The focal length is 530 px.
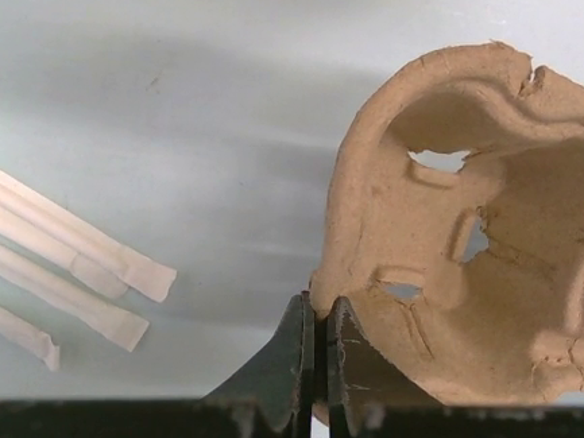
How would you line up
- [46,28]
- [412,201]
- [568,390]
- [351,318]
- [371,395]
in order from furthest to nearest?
[46,28], [412,201], [568,390], [351,318], [371,395]

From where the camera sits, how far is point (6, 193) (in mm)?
211

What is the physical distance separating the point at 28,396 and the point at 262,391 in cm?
18.5

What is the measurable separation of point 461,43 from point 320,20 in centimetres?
5.6

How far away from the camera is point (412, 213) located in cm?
17.5

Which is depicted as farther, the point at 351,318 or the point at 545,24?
the point at 545,24

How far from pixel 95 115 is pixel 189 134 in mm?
36

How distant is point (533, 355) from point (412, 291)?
0.152 feet

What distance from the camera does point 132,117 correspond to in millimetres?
210

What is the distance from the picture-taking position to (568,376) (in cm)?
15.0

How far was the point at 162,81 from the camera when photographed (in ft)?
0.682

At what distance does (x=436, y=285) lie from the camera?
7.22 inches

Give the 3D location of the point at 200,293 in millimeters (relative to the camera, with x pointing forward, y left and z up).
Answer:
(220, 38, -31)

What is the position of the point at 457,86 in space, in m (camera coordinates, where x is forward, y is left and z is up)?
(0.127, -0.040, 0.032)

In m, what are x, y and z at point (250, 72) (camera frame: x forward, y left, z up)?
(0.208, 0.016, 0.056)

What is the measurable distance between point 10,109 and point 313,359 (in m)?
0.170

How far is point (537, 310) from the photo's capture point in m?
0.160

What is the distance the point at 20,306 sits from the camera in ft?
0.719

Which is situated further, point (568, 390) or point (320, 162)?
point (320, 162)

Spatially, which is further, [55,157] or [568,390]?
[55,157]

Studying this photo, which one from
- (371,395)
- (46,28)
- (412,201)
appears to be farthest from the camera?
(46,28)

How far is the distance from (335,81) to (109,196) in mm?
100

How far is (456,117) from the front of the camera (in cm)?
14.4
